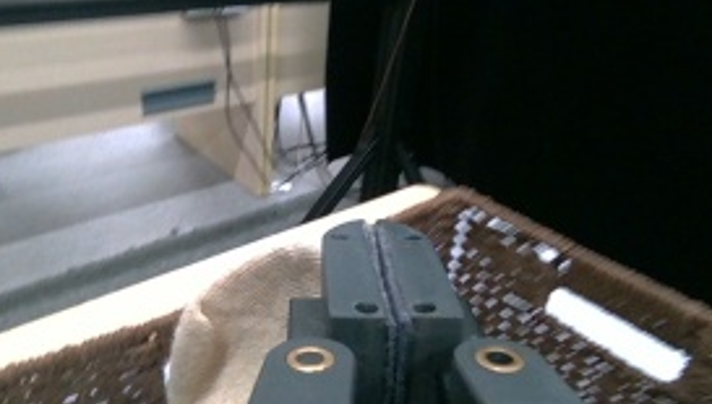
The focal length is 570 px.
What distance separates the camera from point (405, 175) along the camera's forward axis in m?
1.568

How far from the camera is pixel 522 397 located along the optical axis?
65mm

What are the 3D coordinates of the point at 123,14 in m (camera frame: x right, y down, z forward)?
(-0.417, -0.336, 1.006)

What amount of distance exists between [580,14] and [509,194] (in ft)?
1.584

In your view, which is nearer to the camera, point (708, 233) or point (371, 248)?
point (371, 248)

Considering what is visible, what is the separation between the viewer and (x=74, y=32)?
4.193 feet

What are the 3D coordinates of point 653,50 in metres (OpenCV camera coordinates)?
(0.601, -0.305, 1.215)

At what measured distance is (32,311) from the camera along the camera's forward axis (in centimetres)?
128.3

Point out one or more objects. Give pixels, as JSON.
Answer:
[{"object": "sock", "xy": [230, 337]}]

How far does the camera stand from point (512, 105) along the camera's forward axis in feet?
4.931

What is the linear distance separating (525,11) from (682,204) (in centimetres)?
56.7

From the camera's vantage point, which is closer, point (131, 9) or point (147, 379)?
point (147, 379)

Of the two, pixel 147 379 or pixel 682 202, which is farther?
pixel 682 202

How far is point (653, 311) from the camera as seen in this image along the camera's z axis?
32.2 centimetres

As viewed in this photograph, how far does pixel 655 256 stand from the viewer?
1.307 m

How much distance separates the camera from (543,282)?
0.367 meters

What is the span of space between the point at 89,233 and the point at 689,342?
1586mm

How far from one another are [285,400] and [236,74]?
1.626 meters
